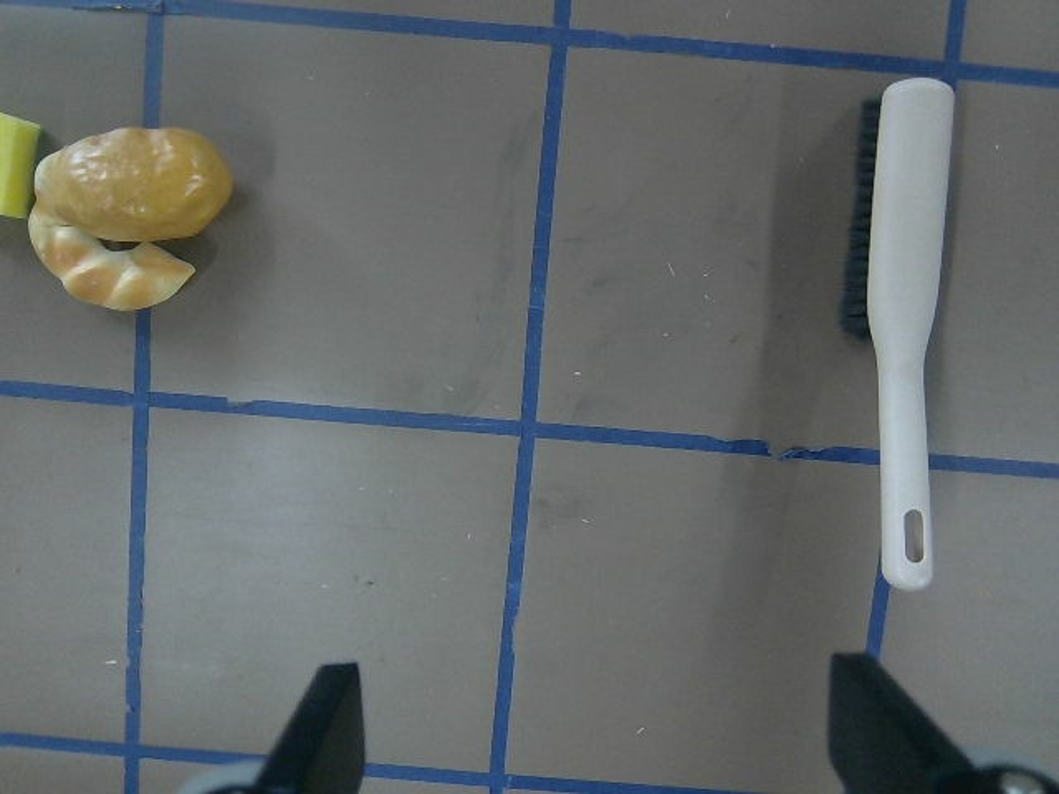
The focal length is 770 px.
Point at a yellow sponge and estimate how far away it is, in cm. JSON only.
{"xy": [20, 133], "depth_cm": 43.9}
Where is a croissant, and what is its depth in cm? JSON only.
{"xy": [141, 186], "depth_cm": 41.4}
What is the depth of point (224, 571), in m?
0.494
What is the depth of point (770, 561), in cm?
49.1
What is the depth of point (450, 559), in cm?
49.2
